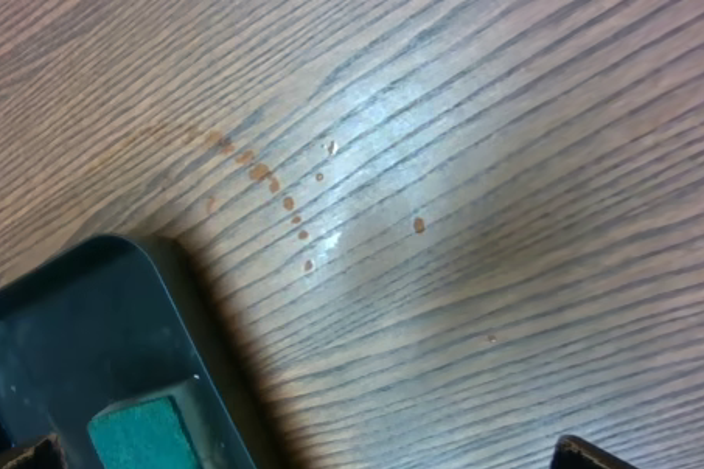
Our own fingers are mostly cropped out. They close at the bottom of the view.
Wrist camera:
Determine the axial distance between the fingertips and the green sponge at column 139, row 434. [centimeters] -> 12.9cm
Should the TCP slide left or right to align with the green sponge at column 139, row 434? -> left
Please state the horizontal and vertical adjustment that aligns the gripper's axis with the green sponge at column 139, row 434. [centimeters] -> left by 8.6cm / down by 11.0cm
